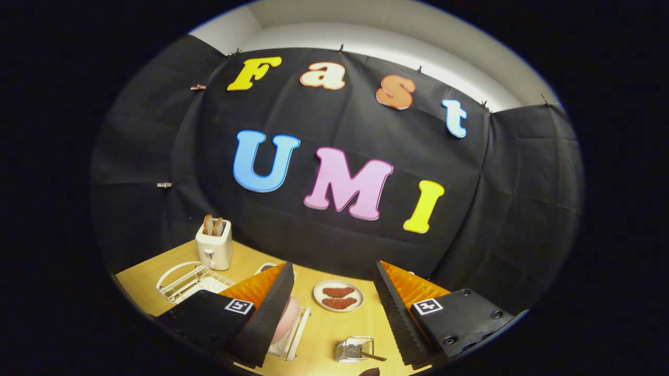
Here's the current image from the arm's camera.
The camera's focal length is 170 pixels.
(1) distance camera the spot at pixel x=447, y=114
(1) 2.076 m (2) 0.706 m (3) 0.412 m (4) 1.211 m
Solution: 2
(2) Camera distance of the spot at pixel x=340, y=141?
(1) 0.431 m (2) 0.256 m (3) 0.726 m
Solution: 3
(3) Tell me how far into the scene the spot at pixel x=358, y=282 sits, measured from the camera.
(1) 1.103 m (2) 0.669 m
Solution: 2
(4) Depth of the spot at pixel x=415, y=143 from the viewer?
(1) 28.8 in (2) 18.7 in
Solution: 1
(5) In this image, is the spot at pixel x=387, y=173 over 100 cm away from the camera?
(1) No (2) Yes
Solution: 1
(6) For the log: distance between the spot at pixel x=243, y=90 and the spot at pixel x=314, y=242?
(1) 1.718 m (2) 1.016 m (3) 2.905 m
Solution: 2
